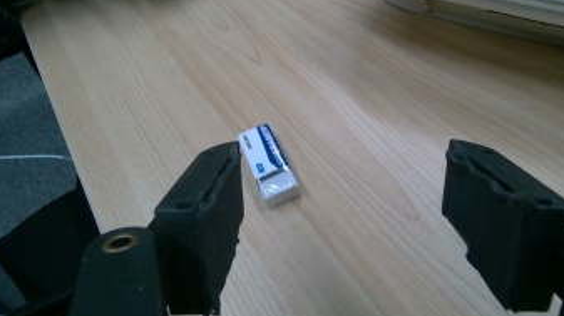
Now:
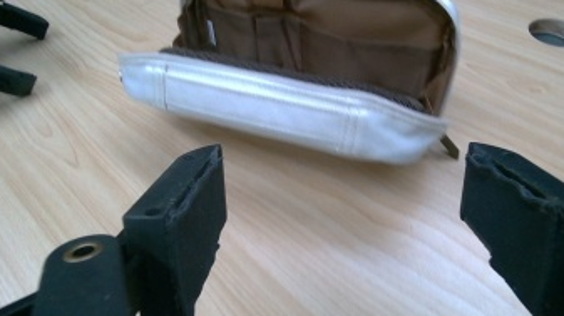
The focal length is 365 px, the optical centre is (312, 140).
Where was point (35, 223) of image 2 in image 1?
[219, 116]
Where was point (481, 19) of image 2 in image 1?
out of view
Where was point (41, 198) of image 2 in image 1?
[222, 90]
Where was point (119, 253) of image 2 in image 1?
on the gripper
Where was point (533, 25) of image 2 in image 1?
out of view
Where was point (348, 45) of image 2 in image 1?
out of view
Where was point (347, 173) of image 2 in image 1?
out of view
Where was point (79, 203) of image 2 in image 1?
[266, 100]
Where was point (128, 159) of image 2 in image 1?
[318, 60]
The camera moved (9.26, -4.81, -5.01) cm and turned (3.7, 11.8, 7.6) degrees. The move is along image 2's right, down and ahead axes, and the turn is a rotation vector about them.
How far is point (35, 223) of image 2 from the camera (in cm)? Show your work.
Same point in image 1: (219, 116)
Lens distortion: small
With the camera's turn undone = (219, 116) rotated by (-3.7, -11.8, -7.6) degrees = (133, 157)
Shift in x = 133 − 35 = 98 px
Pixels from centre = 133 − 312 = -179 px
Depth = (focal length × move right − pixels from centre × move ahead) ÷ shift = (365 × 9.26 − (-179) × (-5.01)) ÷ 98 = (3379.9 − 896.79) ÷ 98 = 2483.11 ÷ 98 = 25.3 cm
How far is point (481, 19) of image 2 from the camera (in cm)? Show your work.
Same point in image 1: out of view, so can't triangulate
Estimated depth ≈ 38.4 cm
